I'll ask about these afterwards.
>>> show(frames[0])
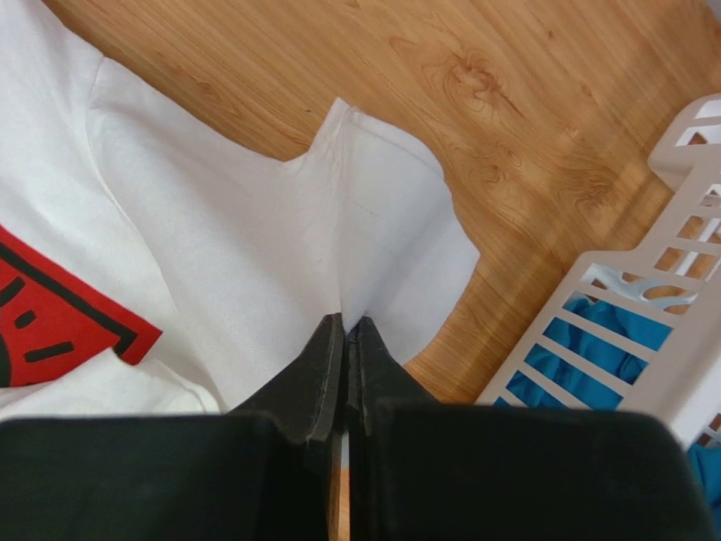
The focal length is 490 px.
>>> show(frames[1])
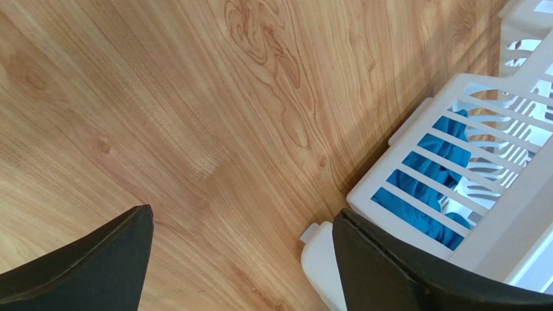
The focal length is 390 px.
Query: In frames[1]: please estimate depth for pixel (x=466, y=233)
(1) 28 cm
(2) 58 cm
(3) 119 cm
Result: (1) 28 cm
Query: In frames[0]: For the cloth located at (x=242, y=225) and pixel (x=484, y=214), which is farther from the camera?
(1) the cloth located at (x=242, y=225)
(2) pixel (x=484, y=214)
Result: (2) pixel (x=484, y=214)
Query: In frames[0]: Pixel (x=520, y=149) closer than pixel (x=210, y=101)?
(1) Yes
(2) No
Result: (2) No
